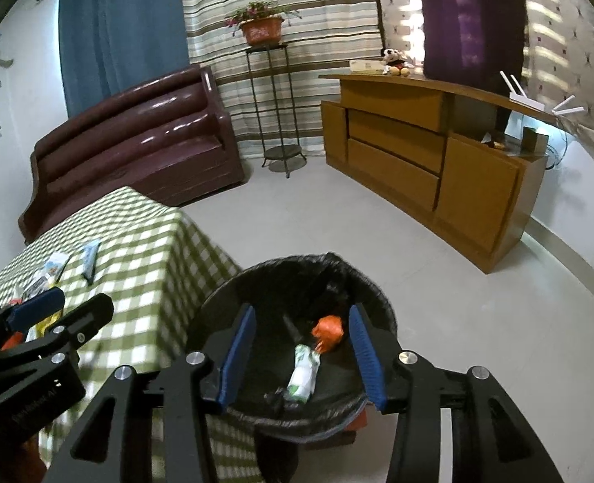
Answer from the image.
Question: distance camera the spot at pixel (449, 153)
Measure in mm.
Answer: approximately 786mm

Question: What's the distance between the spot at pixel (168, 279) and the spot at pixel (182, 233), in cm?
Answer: approximately 8.7cm

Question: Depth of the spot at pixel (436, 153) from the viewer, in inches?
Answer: approximately 33.8in

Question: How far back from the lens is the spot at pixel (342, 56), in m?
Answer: approximately 1.462m

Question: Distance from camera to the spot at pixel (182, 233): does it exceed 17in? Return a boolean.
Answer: false

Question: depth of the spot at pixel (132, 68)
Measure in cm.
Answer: approximately 140.1cm

